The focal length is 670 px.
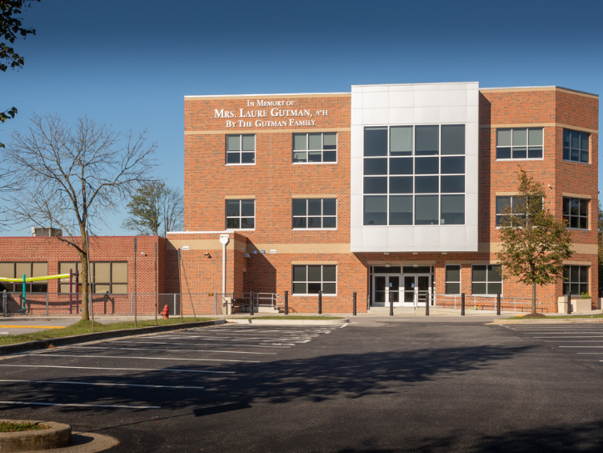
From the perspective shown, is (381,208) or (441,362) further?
(381,208)

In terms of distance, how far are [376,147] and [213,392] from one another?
29.4 m

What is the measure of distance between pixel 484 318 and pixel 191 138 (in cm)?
1996

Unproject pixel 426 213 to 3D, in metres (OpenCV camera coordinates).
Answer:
(6.99, -0.74, 37.36)

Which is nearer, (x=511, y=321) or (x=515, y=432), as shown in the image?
(x=515, y=432)

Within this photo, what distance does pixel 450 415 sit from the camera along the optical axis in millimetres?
8339

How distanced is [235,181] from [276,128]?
397 cm

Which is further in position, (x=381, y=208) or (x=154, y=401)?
(x=381, y=208)

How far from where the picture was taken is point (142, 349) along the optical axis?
16291mm

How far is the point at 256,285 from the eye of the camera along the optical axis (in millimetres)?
39319

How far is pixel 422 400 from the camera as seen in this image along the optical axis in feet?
30.8

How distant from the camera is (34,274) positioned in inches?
1468

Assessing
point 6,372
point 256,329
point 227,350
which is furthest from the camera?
point 256,329

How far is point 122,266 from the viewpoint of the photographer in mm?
36681

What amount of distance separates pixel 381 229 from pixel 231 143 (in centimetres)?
1034

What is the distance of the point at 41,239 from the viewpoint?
3710 centimetres

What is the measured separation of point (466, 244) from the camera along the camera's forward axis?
37.0 metres

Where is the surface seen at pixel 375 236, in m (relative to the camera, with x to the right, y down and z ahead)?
(4.14, 0.56, 37.58)

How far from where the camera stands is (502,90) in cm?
3816

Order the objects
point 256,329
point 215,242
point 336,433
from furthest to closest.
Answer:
point 215,242 > point 256,329 > point 336,433

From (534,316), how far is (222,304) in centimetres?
1544

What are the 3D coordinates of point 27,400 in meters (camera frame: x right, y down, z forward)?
(-3.83, 2.42, 9.38)

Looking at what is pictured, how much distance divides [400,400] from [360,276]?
2931 centimetres
